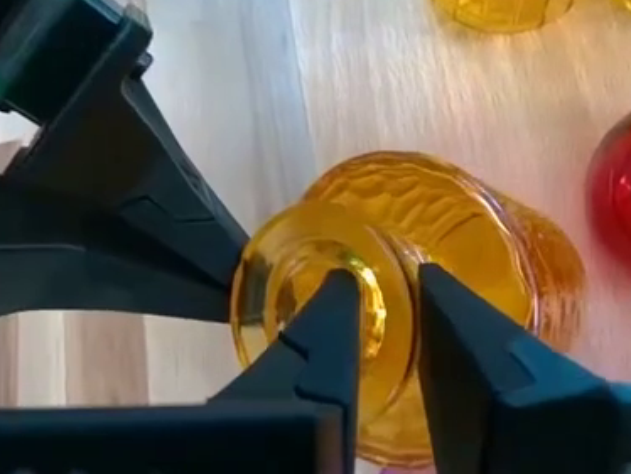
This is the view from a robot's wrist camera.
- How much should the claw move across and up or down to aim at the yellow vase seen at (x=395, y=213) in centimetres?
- Right: 0.2 cm; up: 1.2 cm.
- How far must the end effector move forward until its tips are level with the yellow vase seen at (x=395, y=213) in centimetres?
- 1.2 cm.
